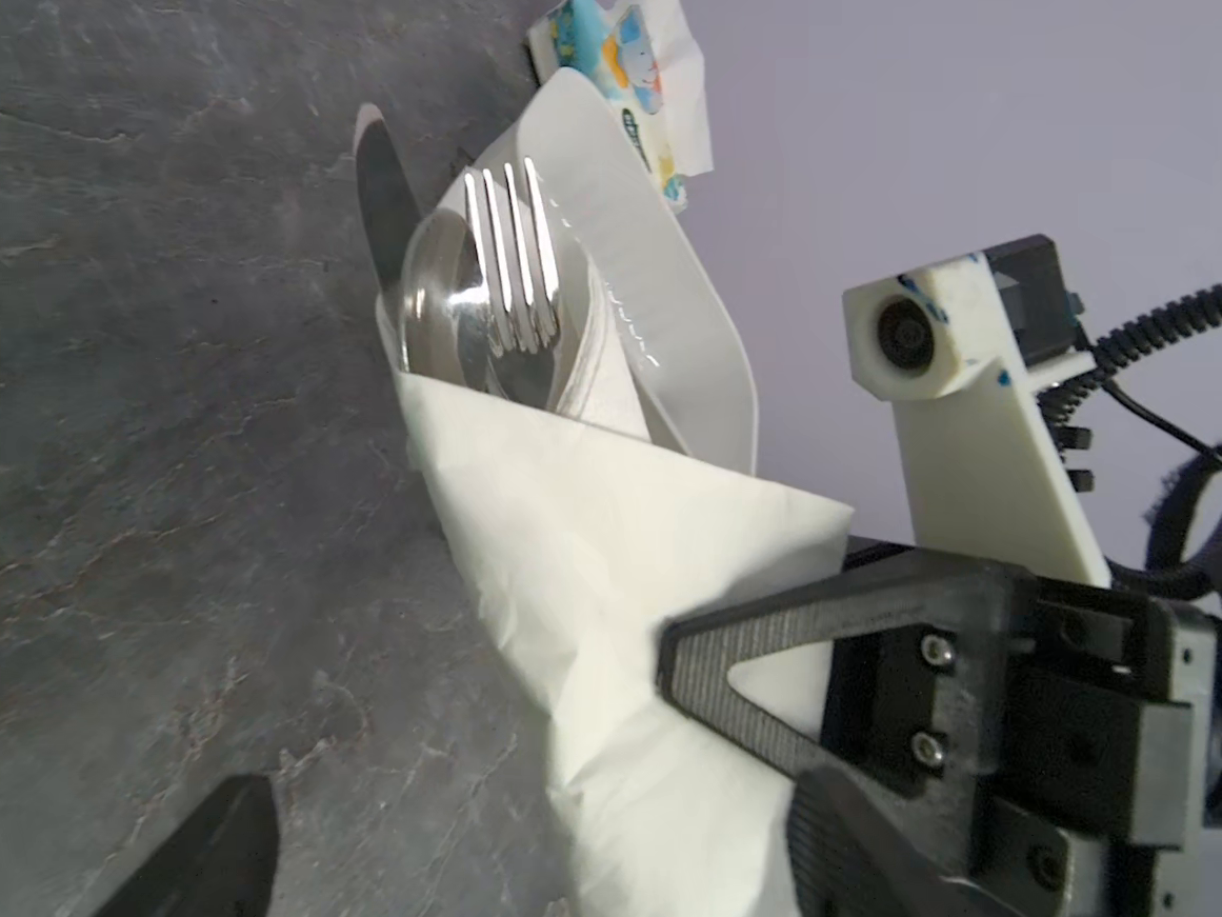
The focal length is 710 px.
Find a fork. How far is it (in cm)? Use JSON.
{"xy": [509, 217], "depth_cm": 16.5}
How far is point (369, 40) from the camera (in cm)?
37.2
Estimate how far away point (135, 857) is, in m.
0.182
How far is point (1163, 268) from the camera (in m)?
0.498
